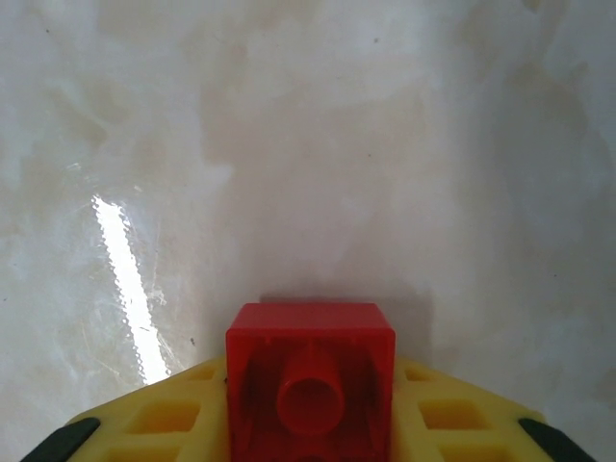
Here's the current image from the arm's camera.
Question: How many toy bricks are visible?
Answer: There is one toy brick visible.

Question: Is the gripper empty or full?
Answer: The gripper is full, with a red piece between its fingers.

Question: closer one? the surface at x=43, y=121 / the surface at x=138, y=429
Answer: The surface at x=138, y=429

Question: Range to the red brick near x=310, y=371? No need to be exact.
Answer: Around 0.07m

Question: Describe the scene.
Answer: Yellow gripper fingers with dark tips hold a red plastic brick, with its hollow side facing the camera. Behind it is a glossy, pale surface with beige mottling and a bright streak of reflected light on the left.

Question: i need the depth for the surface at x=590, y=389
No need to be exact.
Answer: Around 0.10m

